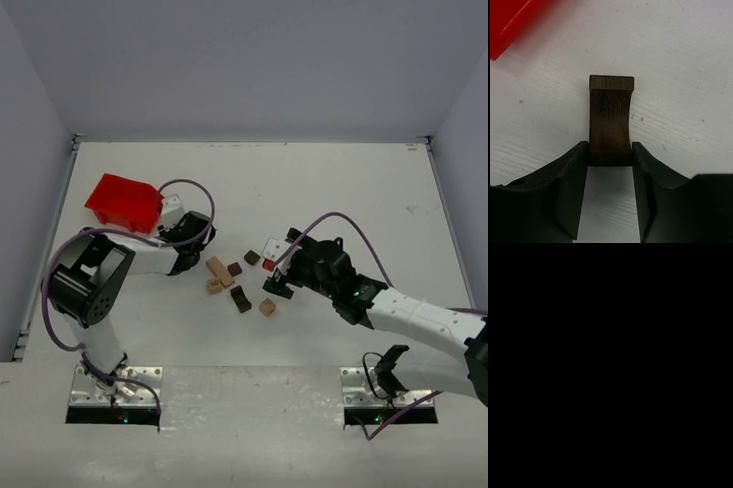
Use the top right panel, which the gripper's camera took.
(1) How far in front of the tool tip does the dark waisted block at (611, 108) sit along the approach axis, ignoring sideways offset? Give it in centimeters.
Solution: around 2.2 centimeters
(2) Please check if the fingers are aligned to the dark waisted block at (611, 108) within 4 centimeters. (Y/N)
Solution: Y
